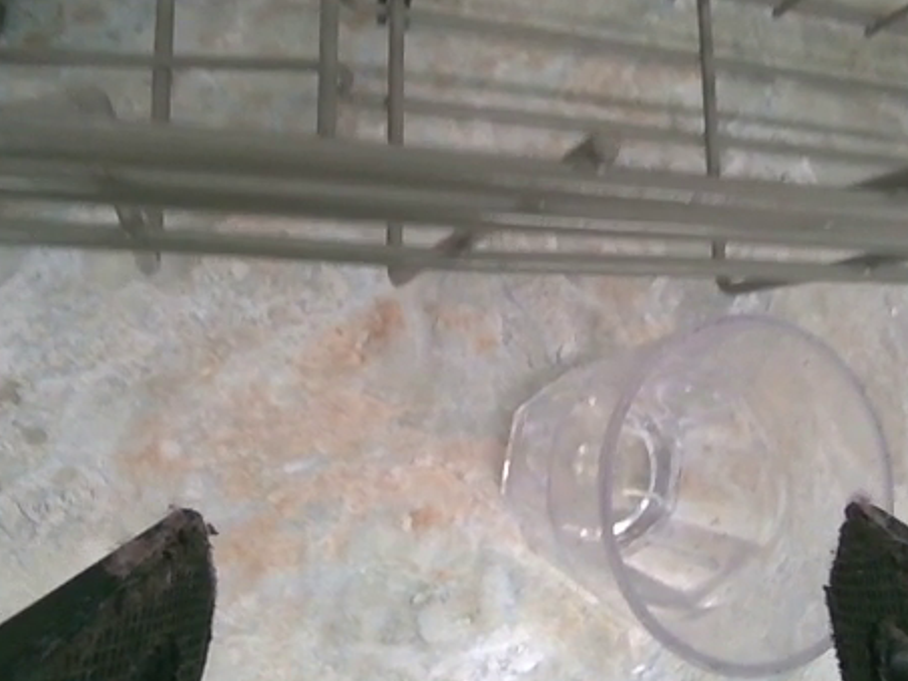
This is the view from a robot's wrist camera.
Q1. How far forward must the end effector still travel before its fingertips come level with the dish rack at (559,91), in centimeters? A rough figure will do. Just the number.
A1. 22

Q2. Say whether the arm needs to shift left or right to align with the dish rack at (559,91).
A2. right

